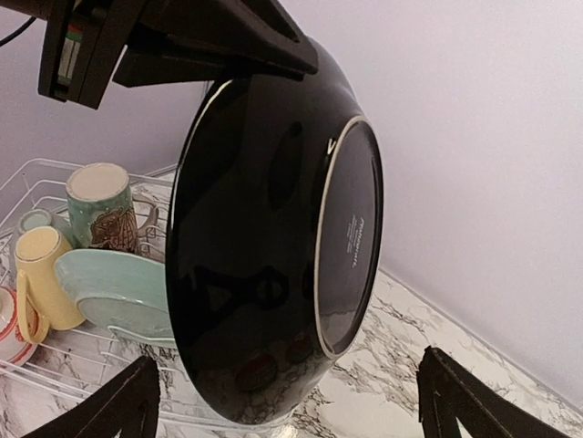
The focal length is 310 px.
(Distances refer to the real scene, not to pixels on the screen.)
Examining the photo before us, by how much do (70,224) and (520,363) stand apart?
0.780 meters

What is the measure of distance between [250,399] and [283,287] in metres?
0.058

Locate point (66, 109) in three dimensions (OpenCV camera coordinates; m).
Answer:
(-0.363, -0.179, 0.419)

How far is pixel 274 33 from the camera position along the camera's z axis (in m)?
0.100

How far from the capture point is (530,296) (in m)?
0.418

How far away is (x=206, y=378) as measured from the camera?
0.101 meters

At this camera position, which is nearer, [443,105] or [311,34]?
[443,105]

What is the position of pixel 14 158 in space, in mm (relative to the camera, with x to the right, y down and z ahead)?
(-436, -94, 371)

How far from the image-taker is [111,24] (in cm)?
6.7

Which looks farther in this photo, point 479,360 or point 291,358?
point 479,360

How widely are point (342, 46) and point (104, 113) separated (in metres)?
0.441

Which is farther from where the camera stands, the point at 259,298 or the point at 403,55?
the point at 403,55

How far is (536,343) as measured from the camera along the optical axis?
427mm

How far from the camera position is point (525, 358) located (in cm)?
44.6

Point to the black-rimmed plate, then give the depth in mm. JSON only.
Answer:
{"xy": [264, 274], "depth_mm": 101}

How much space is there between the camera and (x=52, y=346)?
290mm

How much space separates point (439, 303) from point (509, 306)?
139 millimetres

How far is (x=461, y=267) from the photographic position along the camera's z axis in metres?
0.490
